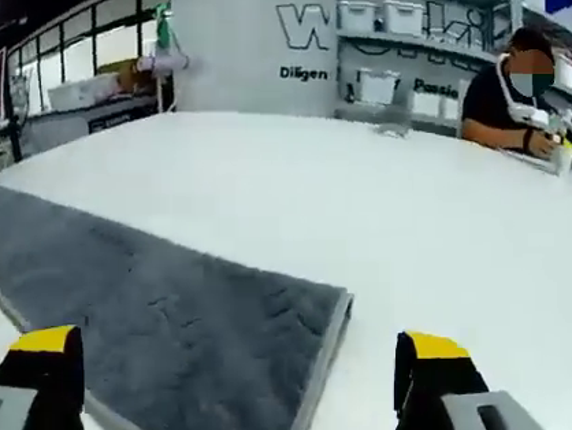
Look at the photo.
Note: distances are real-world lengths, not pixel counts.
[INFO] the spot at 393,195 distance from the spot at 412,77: 2468 mm
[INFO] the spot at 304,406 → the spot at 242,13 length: 2990 mm
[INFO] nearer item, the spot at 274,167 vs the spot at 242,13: The spot at 274,167
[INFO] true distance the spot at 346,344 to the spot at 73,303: 228 mm
